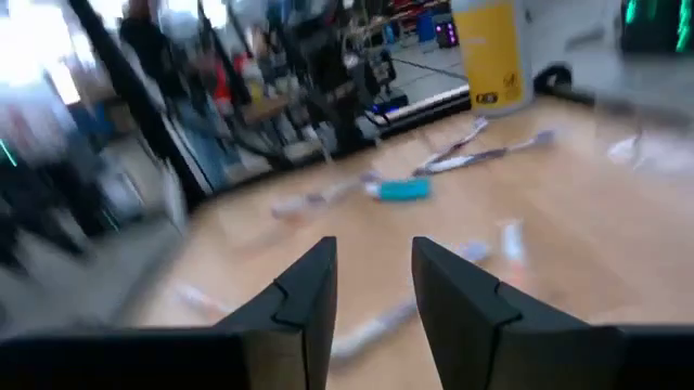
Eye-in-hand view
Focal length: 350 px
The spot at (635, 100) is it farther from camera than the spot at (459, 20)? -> No
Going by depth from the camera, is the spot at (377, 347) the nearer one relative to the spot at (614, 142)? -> Yes
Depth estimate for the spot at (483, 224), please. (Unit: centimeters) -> 37.6
